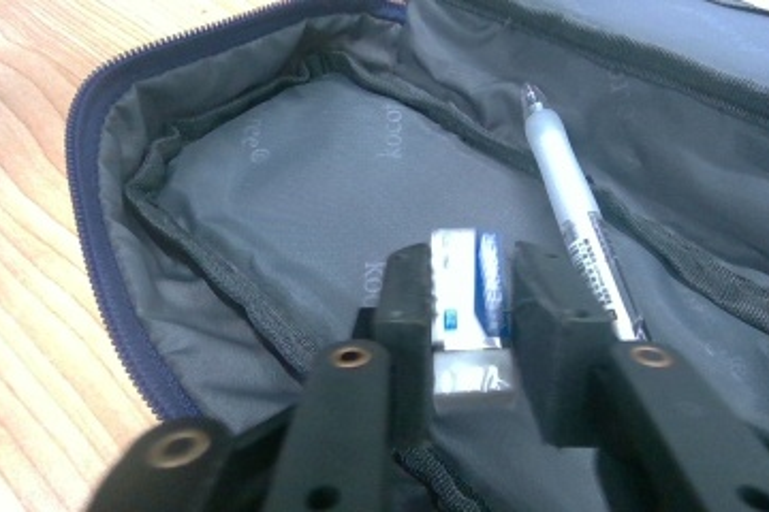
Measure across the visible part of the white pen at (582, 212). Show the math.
Physical size: about 1.1 cm
Edges: (558, 222), (598, 207)
Size in pixels = sqrt((598 - 558)^2 + (222 - 207)^2) = 43 px
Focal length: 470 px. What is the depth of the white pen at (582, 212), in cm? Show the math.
Depth = focal length * physical size / size in pixels = 470 * 1.1 / 43 = 12.0 cm
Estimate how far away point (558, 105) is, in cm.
15.2
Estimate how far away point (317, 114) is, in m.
0.168
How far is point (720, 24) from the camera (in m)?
0.157
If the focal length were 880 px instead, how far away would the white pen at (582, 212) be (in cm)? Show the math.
Depth = focal length * physical size / size in pixels = 880 * 1.1 / 43 = 22.5 cm
